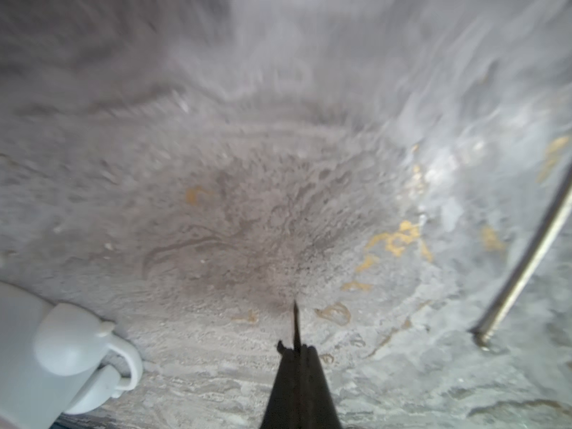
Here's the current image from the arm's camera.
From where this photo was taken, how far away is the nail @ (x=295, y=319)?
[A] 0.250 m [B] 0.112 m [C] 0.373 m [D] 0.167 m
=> B
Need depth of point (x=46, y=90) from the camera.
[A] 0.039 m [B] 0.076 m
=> B
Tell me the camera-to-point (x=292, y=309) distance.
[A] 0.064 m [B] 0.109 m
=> B
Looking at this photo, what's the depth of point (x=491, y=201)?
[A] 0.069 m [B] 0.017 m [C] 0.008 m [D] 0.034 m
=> A
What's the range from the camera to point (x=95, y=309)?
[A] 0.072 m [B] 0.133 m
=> B
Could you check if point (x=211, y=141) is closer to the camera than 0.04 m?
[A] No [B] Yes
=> A
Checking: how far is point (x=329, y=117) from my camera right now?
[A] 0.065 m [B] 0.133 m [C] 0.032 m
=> A
